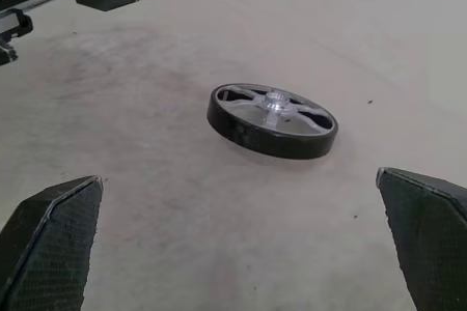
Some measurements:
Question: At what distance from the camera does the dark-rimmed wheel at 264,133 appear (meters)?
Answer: 0.233 m

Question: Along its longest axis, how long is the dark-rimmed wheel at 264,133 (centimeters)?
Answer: 7.8 cm

